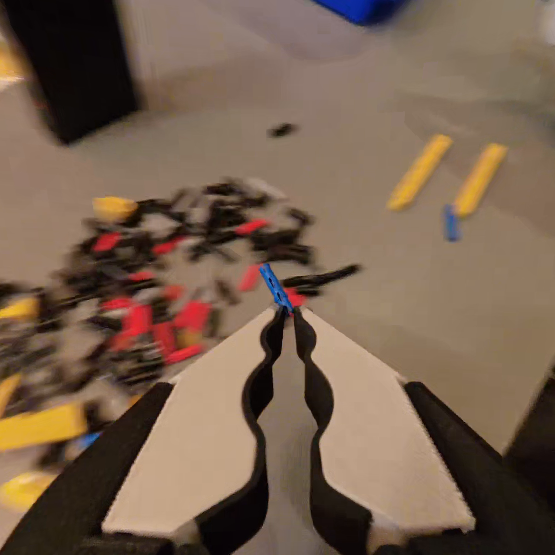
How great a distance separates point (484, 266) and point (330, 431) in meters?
0.20

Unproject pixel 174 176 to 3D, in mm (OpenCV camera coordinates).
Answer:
(-59, -55, 243)

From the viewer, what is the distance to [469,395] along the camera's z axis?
0.20m

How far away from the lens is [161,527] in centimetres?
5.8

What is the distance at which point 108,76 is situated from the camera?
0.773ft

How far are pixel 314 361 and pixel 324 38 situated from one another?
11.80 inches

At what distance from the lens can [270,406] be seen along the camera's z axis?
0.18m

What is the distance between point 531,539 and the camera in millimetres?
53

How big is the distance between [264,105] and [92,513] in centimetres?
26.9

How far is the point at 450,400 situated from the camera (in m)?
0.19

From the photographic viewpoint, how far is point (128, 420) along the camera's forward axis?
0.08 m

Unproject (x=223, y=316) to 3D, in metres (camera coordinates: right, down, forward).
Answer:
(-0.027, 0.023, 0.201)

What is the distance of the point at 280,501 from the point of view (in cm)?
15.8

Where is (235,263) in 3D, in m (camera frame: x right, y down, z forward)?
(-0.023, -0.005, 0.218)

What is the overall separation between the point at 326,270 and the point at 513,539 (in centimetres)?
17.6

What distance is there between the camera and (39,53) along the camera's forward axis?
0.20 meters
